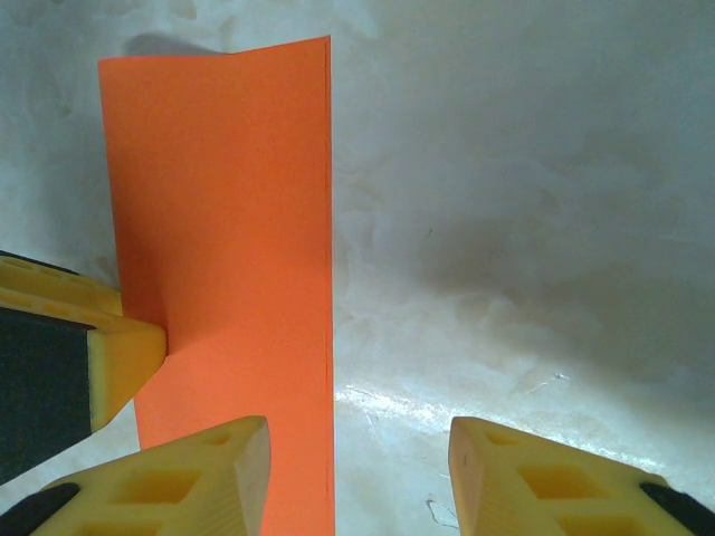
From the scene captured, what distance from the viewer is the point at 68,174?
0.20 metres

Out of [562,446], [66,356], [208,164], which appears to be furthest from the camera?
[208,164]

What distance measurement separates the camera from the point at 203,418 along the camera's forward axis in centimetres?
18.1

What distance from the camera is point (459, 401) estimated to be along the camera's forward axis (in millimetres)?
125

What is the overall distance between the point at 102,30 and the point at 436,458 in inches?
7.91

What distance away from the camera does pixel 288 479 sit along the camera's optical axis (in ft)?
0.54

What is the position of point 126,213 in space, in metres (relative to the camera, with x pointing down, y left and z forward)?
(-0.025, 0.097, 0.183)

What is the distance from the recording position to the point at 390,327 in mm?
132

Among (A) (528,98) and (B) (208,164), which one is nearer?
(A) (528,98)

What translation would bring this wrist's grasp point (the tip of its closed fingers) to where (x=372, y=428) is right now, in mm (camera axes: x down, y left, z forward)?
(15, -4, 49)

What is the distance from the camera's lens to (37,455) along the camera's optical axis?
0.13m

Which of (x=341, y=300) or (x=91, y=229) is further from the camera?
(x=91, y=229)

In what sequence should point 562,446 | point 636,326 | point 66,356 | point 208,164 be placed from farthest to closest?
1. point 208,164
2. point 66,356
3. point 636,326
4. point 562,446

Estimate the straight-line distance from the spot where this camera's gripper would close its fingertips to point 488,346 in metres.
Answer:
0.04

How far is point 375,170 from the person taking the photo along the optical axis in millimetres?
125

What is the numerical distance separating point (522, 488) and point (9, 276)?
0.19 meters

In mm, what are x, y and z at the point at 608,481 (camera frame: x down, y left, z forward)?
(31, -37, 64)

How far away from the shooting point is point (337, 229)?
0.14 meters

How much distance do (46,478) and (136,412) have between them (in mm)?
136

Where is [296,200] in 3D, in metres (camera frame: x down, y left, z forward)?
(-0.023, 0.019, 0.140)

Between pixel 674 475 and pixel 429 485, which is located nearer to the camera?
pixel 674 475

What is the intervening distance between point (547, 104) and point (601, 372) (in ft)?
0.21

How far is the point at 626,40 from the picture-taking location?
0.299ft

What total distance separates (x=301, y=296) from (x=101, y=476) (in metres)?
0.09

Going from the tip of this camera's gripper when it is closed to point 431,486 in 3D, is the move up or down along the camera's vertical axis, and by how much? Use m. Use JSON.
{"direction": "down", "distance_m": 0.031}

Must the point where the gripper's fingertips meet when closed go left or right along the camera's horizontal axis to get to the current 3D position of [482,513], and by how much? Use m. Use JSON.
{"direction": "right", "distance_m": 0.020}

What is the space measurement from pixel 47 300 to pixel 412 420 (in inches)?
4.89
